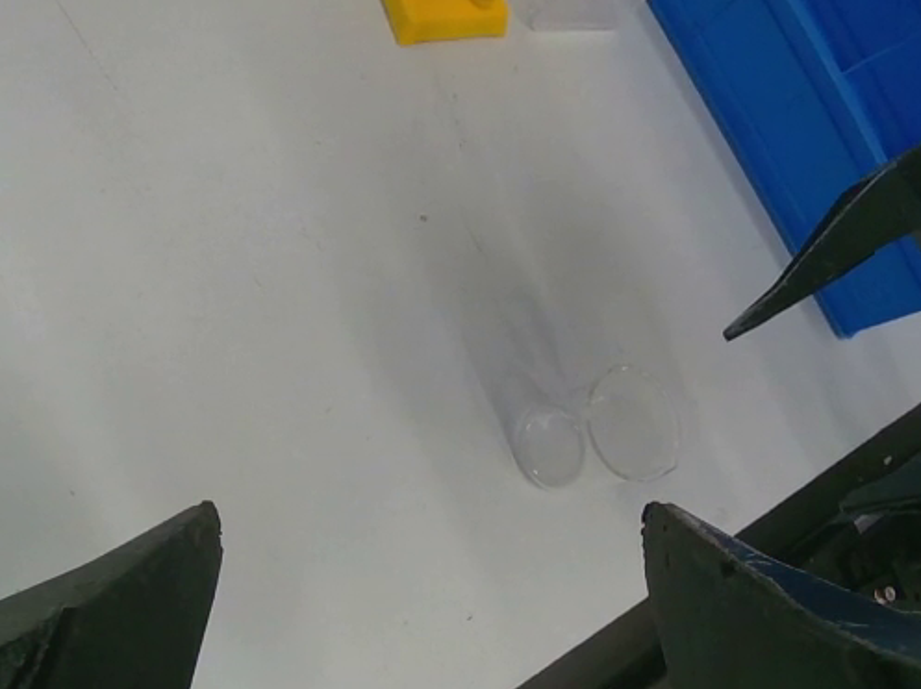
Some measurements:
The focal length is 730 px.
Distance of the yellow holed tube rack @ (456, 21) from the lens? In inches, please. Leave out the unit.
16.7

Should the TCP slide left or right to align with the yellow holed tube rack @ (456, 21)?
right

